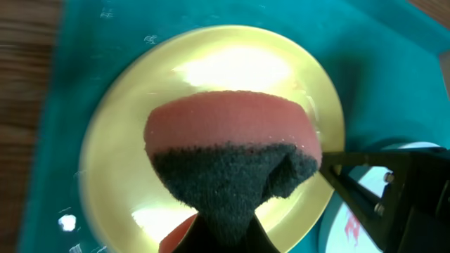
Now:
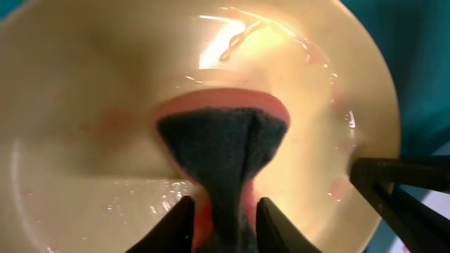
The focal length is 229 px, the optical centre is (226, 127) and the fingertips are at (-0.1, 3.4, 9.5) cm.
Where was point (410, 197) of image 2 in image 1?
[351, 179]
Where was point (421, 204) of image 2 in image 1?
[357, 183]
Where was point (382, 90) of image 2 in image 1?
[335, 109]
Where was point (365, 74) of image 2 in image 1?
[324, 100]
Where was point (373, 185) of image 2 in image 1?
[329, 168]
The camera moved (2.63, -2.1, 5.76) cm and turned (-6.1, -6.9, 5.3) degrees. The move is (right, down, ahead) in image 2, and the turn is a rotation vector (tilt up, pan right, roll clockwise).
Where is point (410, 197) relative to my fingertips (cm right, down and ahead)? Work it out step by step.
Match in image 1: (351, 179)
Lens distortion: small
Without the rotation = (351, 179) rotated by (6.1, 6.9, -5.3) degrees = (391, 143)
Shift in y = 143 - 197 = -54 px
Pixels from centre = 143 - 127 = 16 px
Depth = (focal length * move down - pixels from centre * move ahead) / shift = (229 * (-2.1) - 16 * 5.76) / (-54) = (-480.9 - 92.16) / (-54) = -573.06 / (-54) = 10.6 cm
Right of the camera ~ 8.7 cm
Down from the camera ~ 3.3 cm
From the fingertips = (right, down, depth) - fingertips = (8.7, 3.3, 10.6) - (-0.1, 3.4, 9.5) = (8.8, -0.1, 1.1) cm
If I closed now, would that point be between the fingertips? no
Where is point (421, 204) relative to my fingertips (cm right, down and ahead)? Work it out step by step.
Match in image 1: (357, 183)
Lens distortion: small
Without the rotation = (357, 183) rotated by (6.1, 6.9, -5.3) degrees = (398, 147)
Shift in y = 147 - 204 = -57 px
Pixels from centre = 147 - 127 = 20 px
Depth = (focal length * move down - pixels from centre * move ahead) / shift = (229 * (-2.1) - 20 * 5.76) / (-57) = (-480.9 - 115.2) / (-57) = -596.1 / (-57) = 10.5 cm
Right of the camera ~ 9.1 cm
Down from the camera ~ 3.6 cm
From the fingertips = (right, down, depth) - fingertips = (9.1, 3.6, 10.5) - (-0.1, 3.4, 9.5) = (9.2, 0.2, 1.0) cm
If I closed now, would that point be between the fingertips? no
